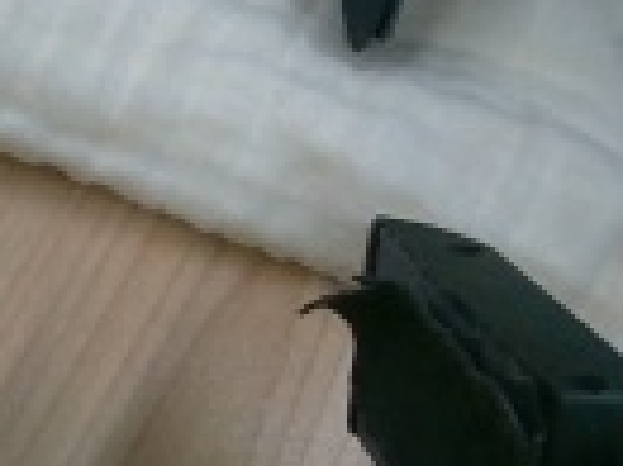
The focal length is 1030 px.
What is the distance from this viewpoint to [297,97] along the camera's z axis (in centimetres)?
13.8

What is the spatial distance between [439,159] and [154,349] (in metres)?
0.041

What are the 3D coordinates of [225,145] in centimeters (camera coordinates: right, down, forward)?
(-1.1, -1.1, 13.4)

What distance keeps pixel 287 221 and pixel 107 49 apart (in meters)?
0.032

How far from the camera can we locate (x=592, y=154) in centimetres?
14.0

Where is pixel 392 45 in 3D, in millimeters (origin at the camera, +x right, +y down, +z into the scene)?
(10, -26, 150)

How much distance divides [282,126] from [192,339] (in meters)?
0.030

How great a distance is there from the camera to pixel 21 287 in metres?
0.124

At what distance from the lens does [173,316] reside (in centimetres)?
13.0

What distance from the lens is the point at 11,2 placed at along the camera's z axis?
13.1 cm

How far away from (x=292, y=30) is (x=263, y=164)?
20 millimetres

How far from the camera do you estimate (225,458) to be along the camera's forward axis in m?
0.125

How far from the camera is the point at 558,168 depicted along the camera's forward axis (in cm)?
13.6

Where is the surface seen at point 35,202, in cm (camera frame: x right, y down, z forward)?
(-3.5, -0.4, 13.0)

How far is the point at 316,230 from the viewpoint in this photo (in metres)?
0.135

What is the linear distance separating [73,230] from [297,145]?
30 mm

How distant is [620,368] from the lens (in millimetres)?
80

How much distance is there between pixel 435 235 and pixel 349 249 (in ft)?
0.095
